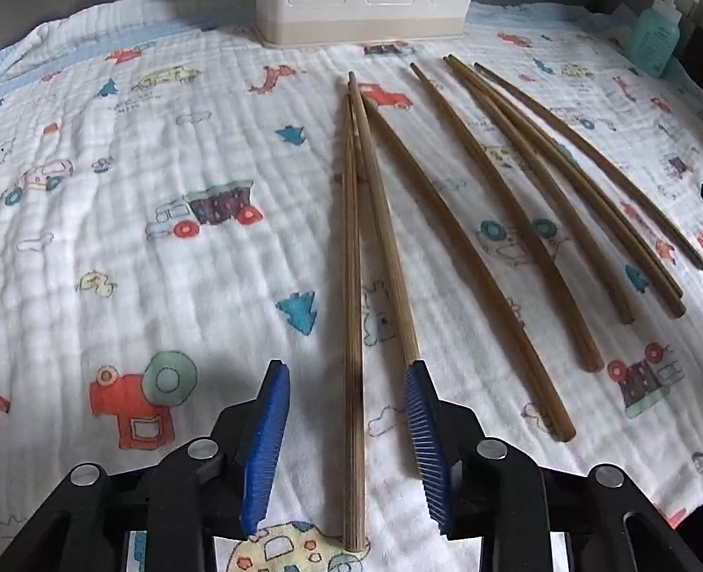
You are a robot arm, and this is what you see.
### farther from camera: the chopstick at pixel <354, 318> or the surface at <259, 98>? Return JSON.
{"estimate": "surface at <259, 98>"}

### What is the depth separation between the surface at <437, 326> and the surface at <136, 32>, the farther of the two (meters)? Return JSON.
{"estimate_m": 0.109}

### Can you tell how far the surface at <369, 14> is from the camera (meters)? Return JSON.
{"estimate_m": 0.264}

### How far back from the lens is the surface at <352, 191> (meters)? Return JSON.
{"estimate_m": 0.189}

